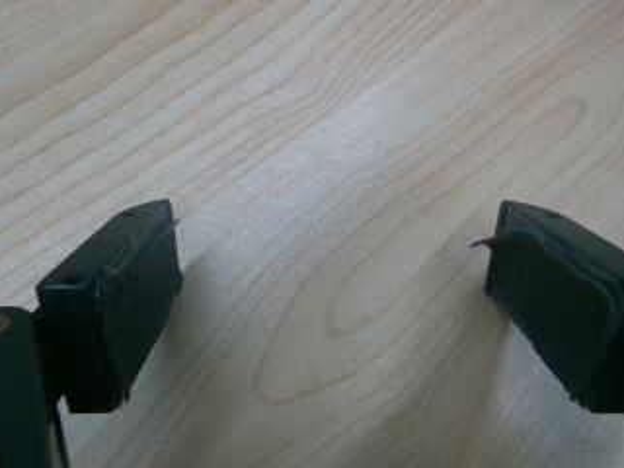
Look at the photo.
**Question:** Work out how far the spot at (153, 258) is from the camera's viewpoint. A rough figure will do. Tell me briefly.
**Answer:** It's 79 millimetres away.

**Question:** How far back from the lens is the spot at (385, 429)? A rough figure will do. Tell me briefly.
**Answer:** Around 90 millimetres.

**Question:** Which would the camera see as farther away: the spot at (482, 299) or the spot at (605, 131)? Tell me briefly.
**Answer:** The spot at (605, 131), by depth.

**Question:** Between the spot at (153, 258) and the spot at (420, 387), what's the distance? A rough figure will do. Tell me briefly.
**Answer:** It's about 63 millimetres.

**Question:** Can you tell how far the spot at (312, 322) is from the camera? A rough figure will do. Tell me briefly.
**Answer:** Somewhere near 100 millimetres.

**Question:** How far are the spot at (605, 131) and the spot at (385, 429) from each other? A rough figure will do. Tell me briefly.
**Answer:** My estimate is 109 millimetres.

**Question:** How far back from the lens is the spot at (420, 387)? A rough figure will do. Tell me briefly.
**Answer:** Roughly 94 millimetres.

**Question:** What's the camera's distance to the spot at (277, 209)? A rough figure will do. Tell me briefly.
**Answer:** Depth: 113 millimetres.

